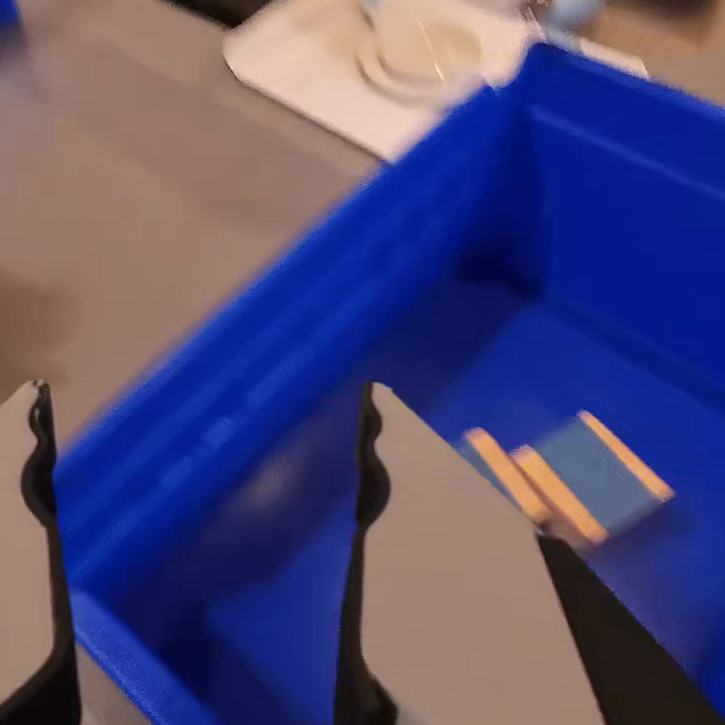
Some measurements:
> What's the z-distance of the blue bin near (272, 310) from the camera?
Roughly 0.234 meters.
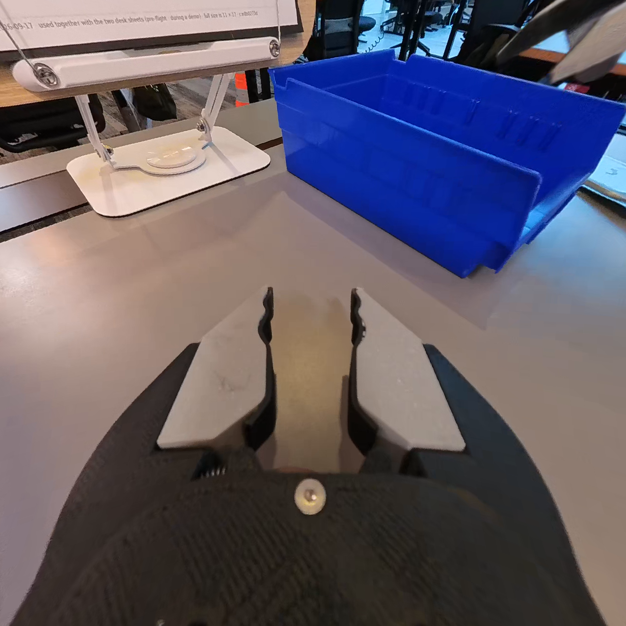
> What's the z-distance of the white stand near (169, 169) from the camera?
Roughly 0.332 meters.
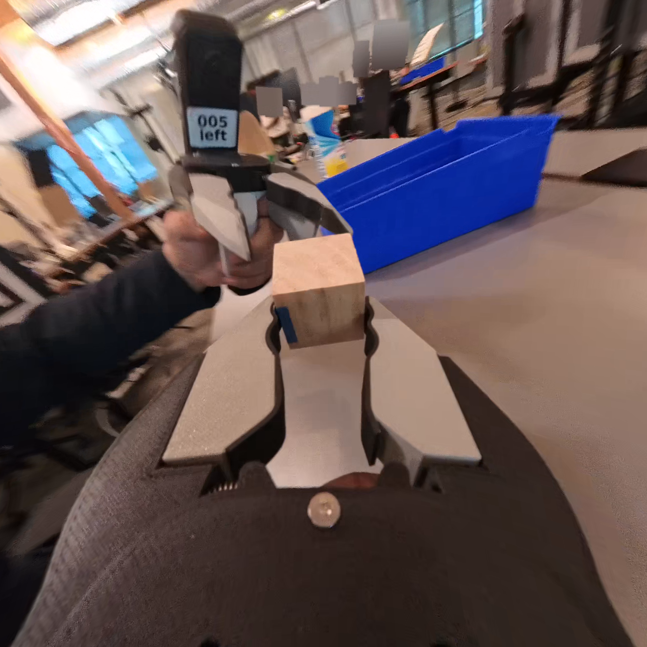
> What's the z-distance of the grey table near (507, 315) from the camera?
Roughly 0.255 meters.
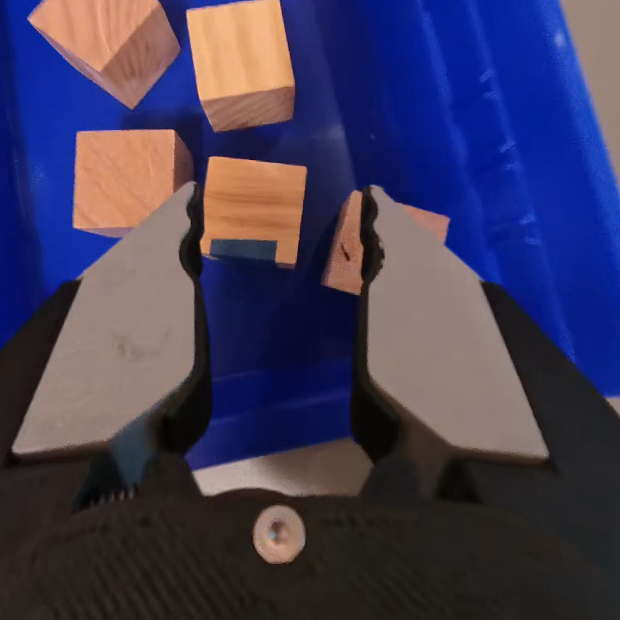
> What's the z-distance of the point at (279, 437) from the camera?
Roughly 0.164 meters.
